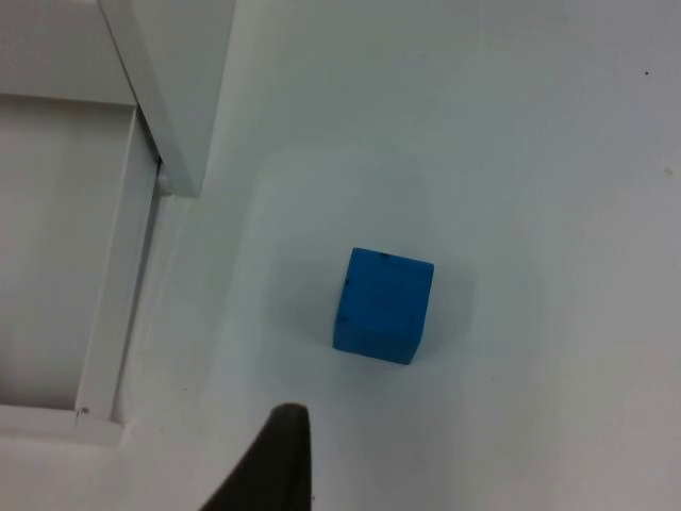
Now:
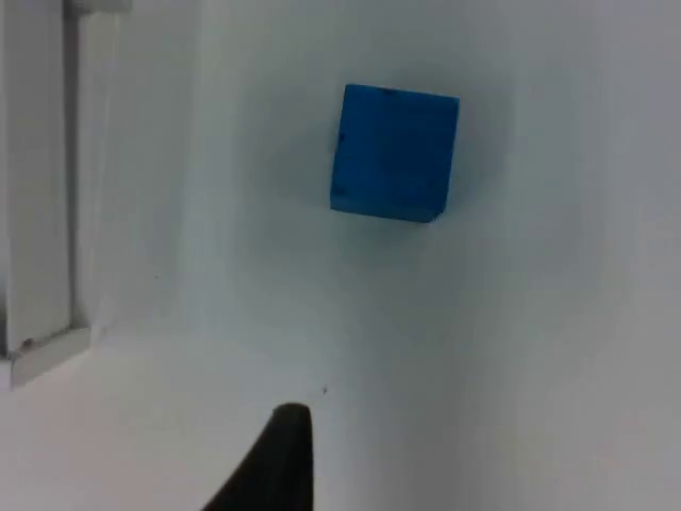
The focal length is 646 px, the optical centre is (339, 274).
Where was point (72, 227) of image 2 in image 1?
[126, 344]
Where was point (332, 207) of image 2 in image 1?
[333, 344]
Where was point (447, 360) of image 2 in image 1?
[420, 478]
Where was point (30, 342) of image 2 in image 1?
[87, 411]
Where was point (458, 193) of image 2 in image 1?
[432, 344]
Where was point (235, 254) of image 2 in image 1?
[252, 376]
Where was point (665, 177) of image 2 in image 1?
[591, 348]
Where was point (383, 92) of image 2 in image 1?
[380, 256]
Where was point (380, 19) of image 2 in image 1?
[378, 222]
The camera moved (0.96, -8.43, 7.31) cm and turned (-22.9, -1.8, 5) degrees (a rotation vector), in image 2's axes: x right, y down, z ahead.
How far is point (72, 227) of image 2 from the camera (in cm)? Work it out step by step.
Match in image 1: (126, 344)
Lens distortion: small
Corrected for the turn = (126, 344) rotated by (22.9, 1.8, -5) degrees = (138, 99)
Parallax in y = 99 − 227 = -128 px
Pixels from centre = 99 − 274 = -175 px
Depth = (focal length × move down − pixels from centre × move ahead) / parallax = (646 × (-8.43) − (-175) × 7.31) / (-128) = (-5445.78 − (-1279.25)) / (-128) = -4166.53 / (-128) = 32.6 cm
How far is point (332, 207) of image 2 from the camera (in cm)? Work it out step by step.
Match in image 1: (333, 344)
Lens distortion: small
Corrected for the turn = (333, 344) rotated by (22.9, 1.8, -5) degrees = (348, 80)
Parallax in y = 80 − 207 = -127 px
Pixels from centre = 80 − 274 = -194 px
Depth = (focal length × move down − pixels from centre × move ahead) / parallax = (646 × (-8.43) − (-194) × 7.31) / (-127) = (-5445.78 − (-1418.14)) / (-127) = -4027.64 / (-127) = 31.7 cm
